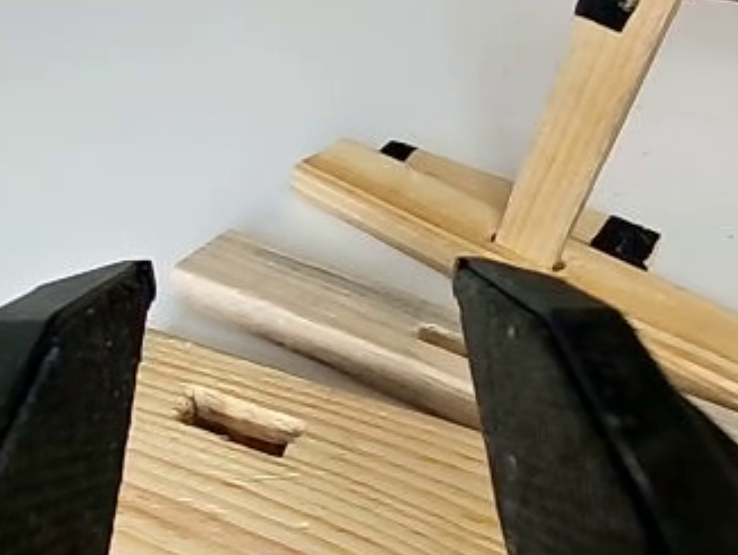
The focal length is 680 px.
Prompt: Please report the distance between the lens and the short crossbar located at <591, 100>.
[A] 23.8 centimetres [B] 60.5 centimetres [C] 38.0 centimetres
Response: [A] 23.8 centimetres

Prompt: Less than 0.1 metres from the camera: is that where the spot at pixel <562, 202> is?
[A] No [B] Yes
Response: [A] No

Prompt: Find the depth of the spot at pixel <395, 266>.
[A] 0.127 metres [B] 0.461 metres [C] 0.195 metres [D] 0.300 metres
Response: [D] 0.300 metres

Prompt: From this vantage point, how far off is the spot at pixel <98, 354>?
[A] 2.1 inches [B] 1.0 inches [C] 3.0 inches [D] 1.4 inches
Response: [C] 3.0 inches

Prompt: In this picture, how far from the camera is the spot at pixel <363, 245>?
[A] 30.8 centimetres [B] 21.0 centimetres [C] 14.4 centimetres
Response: [A] 30.8 centimetres

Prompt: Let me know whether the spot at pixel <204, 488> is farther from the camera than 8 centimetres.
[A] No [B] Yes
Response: [B] Yes

